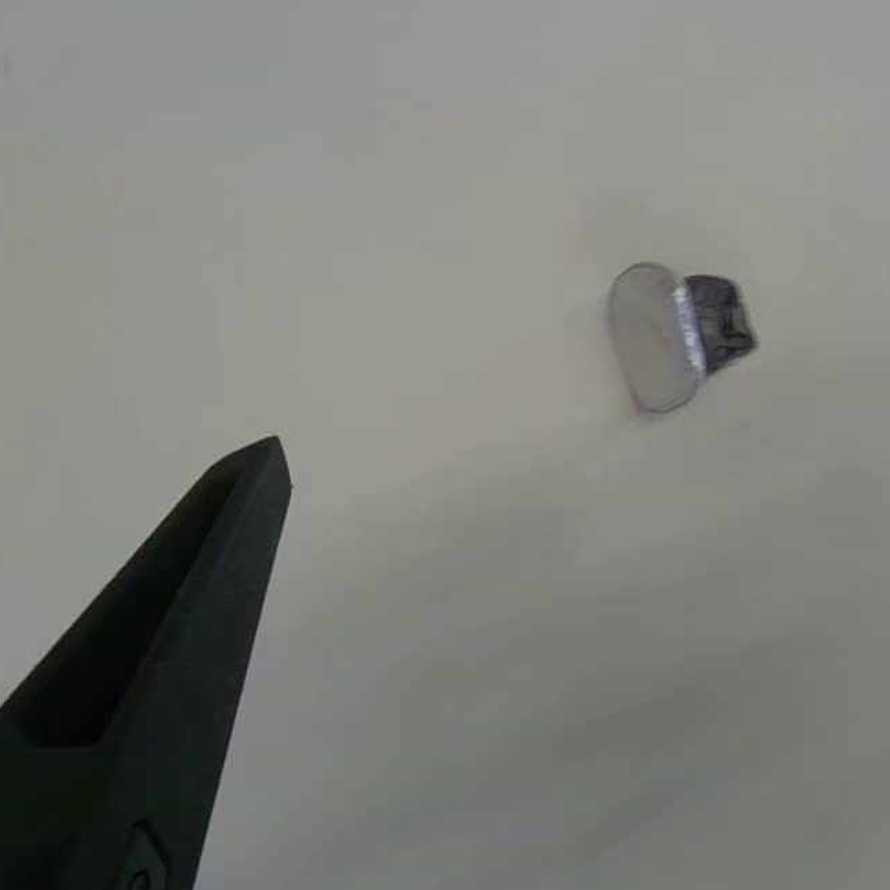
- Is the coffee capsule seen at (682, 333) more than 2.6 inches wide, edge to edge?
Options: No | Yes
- No
